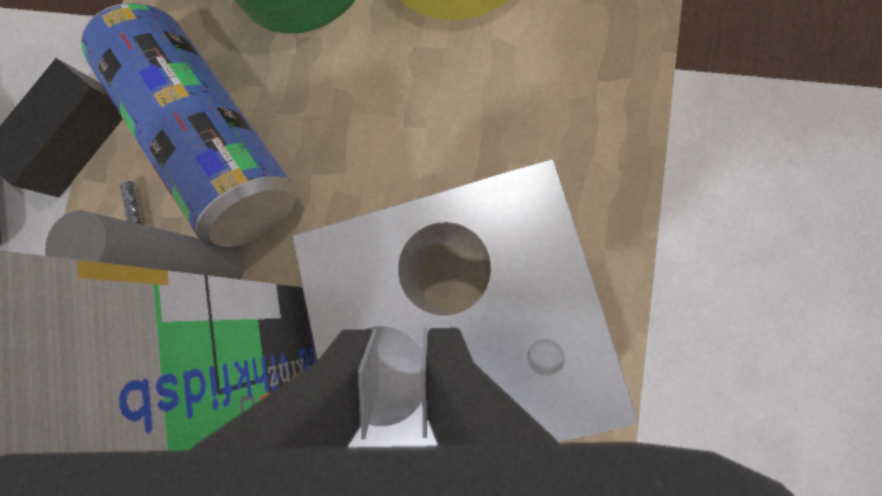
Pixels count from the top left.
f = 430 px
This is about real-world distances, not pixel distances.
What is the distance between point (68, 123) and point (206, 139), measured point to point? 11.5 centimeters
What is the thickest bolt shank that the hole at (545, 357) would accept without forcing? 1.4 centimeters
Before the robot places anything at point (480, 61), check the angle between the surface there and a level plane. 0 degrees
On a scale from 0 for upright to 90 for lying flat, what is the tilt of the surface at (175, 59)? 44 degrees
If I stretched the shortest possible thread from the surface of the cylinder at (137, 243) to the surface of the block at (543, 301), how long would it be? 5.5 centimeters
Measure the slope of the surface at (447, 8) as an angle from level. 90 degrees
